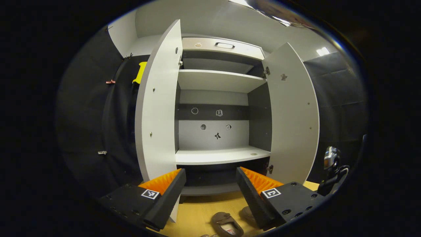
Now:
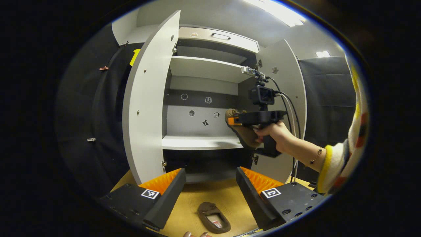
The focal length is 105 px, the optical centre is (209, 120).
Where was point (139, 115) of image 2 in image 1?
[152, 135]
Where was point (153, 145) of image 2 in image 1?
[166, 160]
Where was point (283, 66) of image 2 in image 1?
[291, 72]
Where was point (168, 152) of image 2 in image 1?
[181, 166]
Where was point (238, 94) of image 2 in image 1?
[248, 105]
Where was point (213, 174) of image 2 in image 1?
[228, 187]
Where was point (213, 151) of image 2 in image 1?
[227, 164]
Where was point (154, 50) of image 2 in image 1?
[161, 64]
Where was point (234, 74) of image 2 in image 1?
[242, 84]
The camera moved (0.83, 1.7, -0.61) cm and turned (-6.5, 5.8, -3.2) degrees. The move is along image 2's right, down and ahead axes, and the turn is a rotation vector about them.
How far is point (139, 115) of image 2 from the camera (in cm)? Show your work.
Same point in image 1: (152, 135)
Lens distortion: too large to triangulate
Depth ≈ 17.5 cm
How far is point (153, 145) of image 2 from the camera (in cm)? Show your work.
Same point in image 1: (166, 160)
Lens distortion: too large to triangulate
Depth ≈ 26.9 cm
